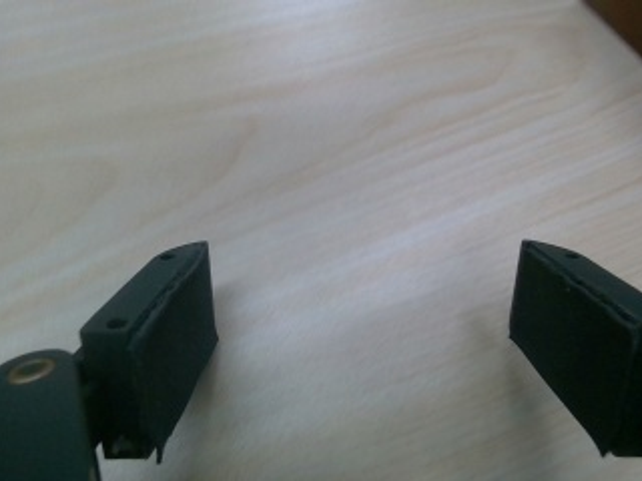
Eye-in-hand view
Q1. Do you think the spot at column 21, row 253 or the spot at column 394, row 103 is closer to the camera?
A1. The spot at column 21, row 253.

Q2. how about the spot at column 398, row 307, is it farther than 10 in from the camera
(Y/N)
A2. N.

Q3. For this image, determine the depth of the spot at column 340, row 115.
A3. Roughly 5.5 in.

Q4. Find the depth of the spot at column 129, row 159.
A4. Roughly 5.1 in.

Q5. Estimate depth: the spot at column 235, row 395.
A5. Roughly 4.0 in.

Q6. What's the camera's distance to the spot at column 273, row 157?
A6. Roughly 5.2 in.

Q7. how far apart the spot at column 394, row 103 and the spot at column 273, row 157
A7. Roughly 1.8 in.

